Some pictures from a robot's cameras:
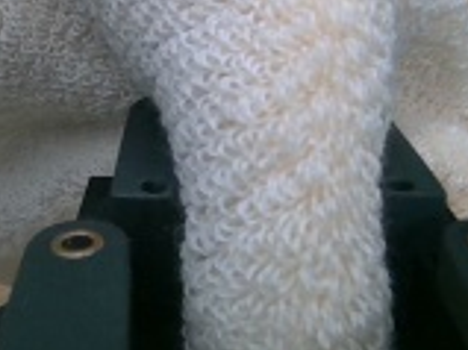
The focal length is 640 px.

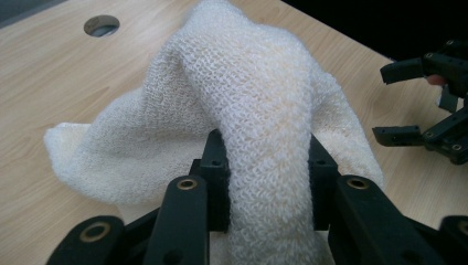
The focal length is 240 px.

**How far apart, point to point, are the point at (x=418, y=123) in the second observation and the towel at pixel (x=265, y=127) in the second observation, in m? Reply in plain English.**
About 0.320 m apart.

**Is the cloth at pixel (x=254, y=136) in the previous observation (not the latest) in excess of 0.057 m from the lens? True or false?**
true

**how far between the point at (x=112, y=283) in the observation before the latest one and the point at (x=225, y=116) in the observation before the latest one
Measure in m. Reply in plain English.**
~0.026 m

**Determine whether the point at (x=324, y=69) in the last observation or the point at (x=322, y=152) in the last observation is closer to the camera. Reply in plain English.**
The point at (x=322, y=152) in the last observation is closer to the camera.

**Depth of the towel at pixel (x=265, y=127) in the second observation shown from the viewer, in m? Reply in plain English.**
I'd say 0.079 m.

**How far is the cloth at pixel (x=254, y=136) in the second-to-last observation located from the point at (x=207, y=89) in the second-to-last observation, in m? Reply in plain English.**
It comes to 0.009 m.

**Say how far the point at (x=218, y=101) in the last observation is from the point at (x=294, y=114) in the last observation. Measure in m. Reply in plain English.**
About 0.027 m, straight-line.

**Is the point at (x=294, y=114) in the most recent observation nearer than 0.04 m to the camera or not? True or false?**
false

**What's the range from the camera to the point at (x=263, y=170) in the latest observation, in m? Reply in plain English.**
Its depth is about 0.076 m.

